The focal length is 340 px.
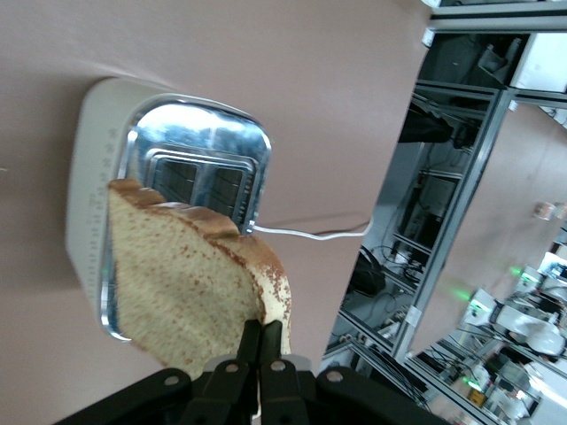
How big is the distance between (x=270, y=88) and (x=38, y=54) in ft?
0.99

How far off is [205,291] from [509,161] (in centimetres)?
154.5

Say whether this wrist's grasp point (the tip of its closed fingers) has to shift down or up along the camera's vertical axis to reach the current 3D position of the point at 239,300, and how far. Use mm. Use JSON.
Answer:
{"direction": "up", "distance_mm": 21}

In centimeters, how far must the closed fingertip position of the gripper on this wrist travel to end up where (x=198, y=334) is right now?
3.6

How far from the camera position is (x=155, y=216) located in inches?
7.01

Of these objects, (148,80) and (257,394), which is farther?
(148,80)

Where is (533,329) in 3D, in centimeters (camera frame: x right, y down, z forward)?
(120.2, 56.2, 164.5)

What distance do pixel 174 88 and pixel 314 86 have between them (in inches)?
9.96

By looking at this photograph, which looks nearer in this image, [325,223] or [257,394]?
[257,394]

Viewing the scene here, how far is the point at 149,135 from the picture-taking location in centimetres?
27.1

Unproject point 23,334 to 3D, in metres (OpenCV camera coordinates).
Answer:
(-0.339, 0.156, 0.439)

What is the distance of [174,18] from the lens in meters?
0.41

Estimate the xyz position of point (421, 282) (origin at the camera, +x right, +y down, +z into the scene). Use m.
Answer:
(0.563, 0.283, 1.420)

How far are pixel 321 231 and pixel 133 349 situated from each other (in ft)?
1.40

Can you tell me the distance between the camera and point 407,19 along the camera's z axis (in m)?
0.68

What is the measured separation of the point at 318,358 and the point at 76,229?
0.80 m

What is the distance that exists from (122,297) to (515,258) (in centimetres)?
245.3

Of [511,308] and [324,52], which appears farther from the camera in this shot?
[511,308]

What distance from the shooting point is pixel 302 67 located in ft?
1.85

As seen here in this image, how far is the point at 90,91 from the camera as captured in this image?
1.224 feet

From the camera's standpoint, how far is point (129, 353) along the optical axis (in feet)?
1.83

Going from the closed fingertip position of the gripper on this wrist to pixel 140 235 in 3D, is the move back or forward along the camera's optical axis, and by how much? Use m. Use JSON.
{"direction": "forward", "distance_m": 0.024}

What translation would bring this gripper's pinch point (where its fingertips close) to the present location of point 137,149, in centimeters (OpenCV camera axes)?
(-10.6, -11.1, 10.6)

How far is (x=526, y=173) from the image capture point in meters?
1.57

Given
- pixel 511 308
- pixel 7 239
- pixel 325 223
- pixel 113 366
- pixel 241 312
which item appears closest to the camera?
pixel 241 312

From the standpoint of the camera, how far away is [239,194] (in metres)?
0.36

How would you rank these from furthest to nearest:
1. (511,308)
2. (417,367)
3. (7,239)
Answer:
1. (511,308)
2. (417,367)
3. (7,239)
